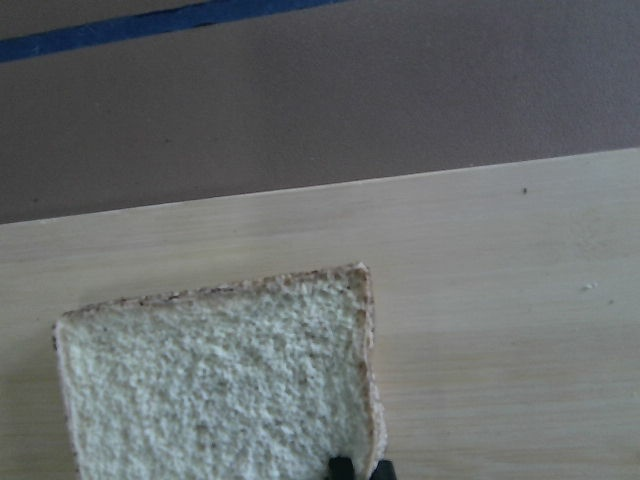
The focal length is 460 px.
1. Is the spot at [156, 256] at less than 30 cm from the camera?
yes
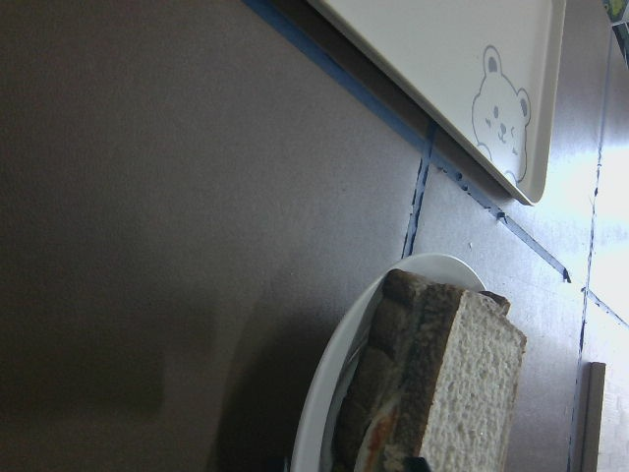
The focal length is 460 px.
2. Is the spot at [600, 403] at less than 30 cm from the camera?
no
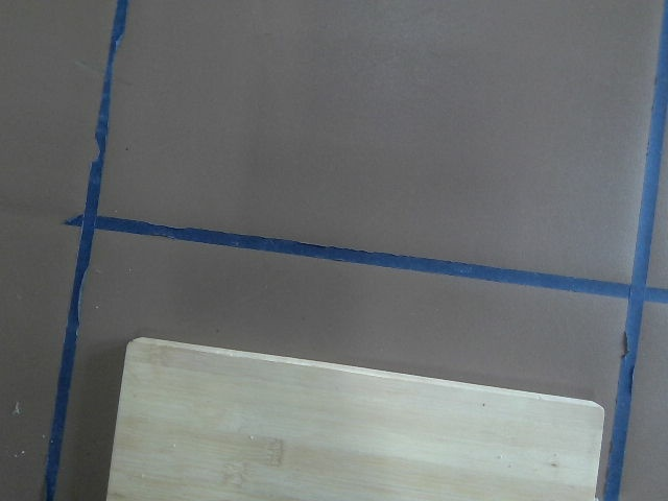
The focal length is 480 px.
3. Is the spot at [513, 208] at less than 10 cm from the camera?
no
